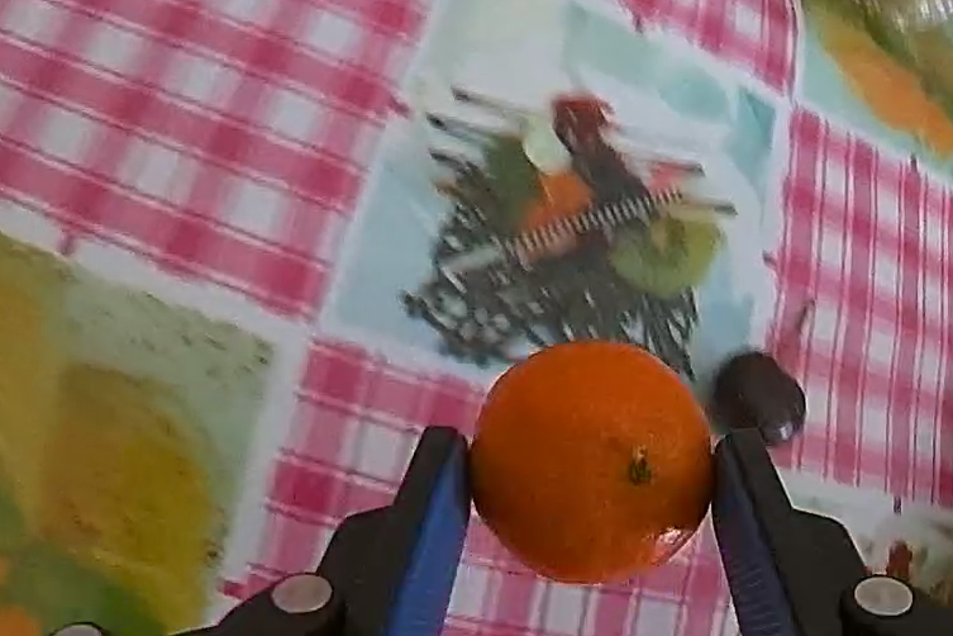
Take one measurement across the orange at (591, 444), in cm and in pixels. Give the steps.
Real size ≈ 3.8 cm
Endpoints: (591, 342), (591, 582)
Apparent size = 582 − 342 = 240 px
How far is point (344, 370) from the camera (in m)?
0.17
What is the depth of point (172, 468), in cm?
14.8
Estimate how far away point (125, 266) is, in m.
0.16
